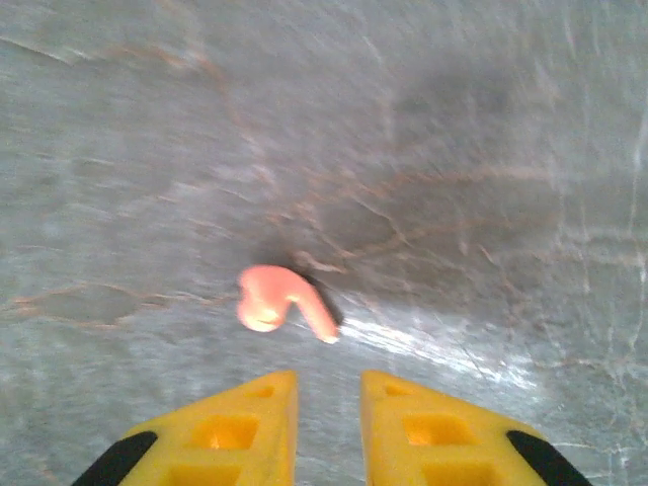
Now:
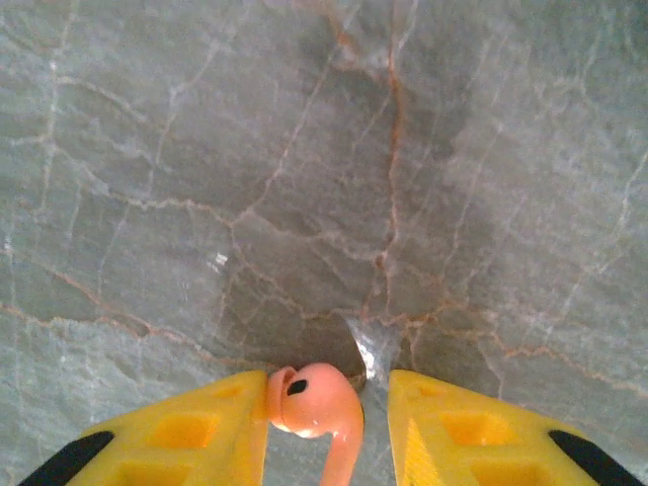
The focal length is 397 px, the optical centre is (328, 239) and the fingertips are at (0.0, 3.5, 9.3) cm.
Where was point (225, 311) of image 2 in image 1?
[199, 261]
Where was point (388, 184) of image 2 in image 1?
[232, 121]
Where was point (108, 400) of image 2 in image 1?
[169, 370]
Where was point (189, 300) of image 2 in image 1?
[177, 264]
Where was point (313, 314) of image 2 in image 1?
[246, 234]
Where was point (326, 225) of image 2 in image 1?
[218, 168]
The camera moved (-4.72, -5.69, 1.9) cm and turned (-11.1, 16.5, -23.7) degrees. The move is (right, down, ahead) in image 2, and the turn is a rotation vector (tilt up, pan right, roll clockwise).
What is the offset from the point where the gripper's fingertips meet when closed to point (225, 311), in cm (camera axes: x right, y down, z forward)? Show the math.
Match in image 1: (199, 261)
Lens distortion: small
Without the rotation = (199, 261) rotated by (11.1, -16.5, 23.7) degrees = (73, 93)
Parallax in y = 93 − 311 = -218 px
Pixels from centre = 93 − 239 = -146 px
Depth = (focal length × move down − pixels from centre × move ahead) / parallax = (397 × (-5.69) − (-146) × 1.9) / (-218) = (-2258.93 − (-277.4)) / (-218) = -1981.53 / (-218) = 9.1 cm
Right of the camera = (x − centre x) × depth / focal length = (225 − 328) × 9.1 / 397 = -2.4 cm
Down from the camera = (y − centre y) × depth / focal length = (311 − 239) × 9.1 / 397 = 1.7 cm
Offset = (right, down, depth) − fingertips = (-2.4, 1.7, 9.1) − (0.0, 3.5, 9.3) = (-2.4, -1.8, -0.2) cm
Between the fingers? maybe
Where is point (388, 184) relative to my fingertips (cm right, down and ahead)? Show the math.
Match in image 1: (232, 121)
Lens distortion: small
Without the rotation = (232, 121) rotated by (11.1, -16.5, 23.7) degrees = (174, -48)
Parallax in y = -48 − 184 = -232 px
Pixels from centre = -48 − 239 = -287 px
Depth = (focal length × move down − pixels from centre × move ahead) / parallax = (397 × (-5.69) − (-287) × 1.9) / (-232) = (-2258.93 − (-545.3)) / (-232) = -1713.63 / (-232) = 7.4 cm
Right of the camera = (x − centre x) × depth / focal length = (388 − 328) × 7.4 / 397 = 1.1 cm
Down from the camera = (y − centre y) × depth / focal length = (184 − 239) × 7.4 / 397 = -1.0 cm
Offset = (right, down, depth) − fingertips = (1.1, -1.0, 7.4) − (0.0, 3.5, 9.3) = (1.1, -4.5, -1.9) cm
Between the fingers? no
